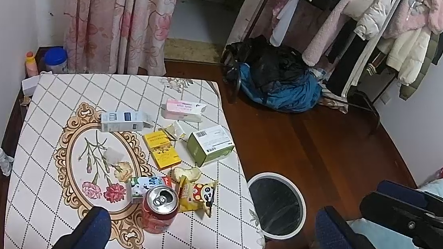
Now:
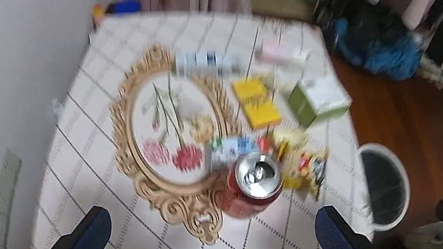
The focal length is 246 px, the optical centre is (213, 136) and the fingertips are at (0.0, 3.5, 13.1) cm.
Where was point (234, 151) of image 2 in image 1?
[147, 186]
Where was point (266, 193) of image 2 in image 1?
[168, 211]
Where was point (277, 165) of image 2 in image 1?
[176, 192]
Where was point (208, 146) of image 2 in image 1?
[128, 184]
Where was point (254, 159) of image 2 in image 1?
[159, 189]
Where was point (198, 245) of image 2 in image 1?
out of view
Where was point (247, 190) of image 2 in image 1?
[156, 209]
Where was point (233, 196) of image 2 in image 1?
[148, 216]
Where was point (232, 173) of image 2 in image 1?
[145, 200]
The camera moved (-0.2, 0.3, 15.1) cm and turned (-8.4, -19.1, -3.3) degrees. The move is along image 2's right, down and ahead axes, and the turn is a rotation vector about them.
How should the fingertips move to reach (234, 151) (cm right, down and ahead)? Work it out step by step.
Match in image 1: (147, 186)
Lens distortion: small
Corrected for the turn = (147, 186) rotated by (8.4, 19.1, 3.3) degrees = (229, 147)
Shift in x = 229 − 234 = -5 px, too small to triangulate
Depth by eye ≈ 35.1 cm
Right of the camera = (x − centre x) × depth / focal length = (234 − 213) × 35.1 / 246 = 3.0 cm
Down from the camera = (y − centre y) × depth / focal length = (151 − 136) × 35.1 / 246 = 2.1 cm
From the fingertips = (right, down, depth) − fingertips = (3.0, 2.1, 35.1) − (0.0, 3.5, 13.1) = (3.0, -1.4, 22.0) cm
Between the fingers? no
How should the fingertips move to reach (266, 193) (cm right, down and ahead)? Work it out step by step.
Match in image 1: (168, 211)
Lens distortion: too large to triangulate
Depth by eye ≈ 24.6 cm
Right of the camera ≈ 5.5 cm
Down from the camera ≈ 5.9 cm
From the fingertips = (right, down, depth) − fingertips = (5.5, 5.9, 24.6) − (0.0, 3.5, 13.1) = (5.5, 2.4, 11.5) cm
Between the fingers? no
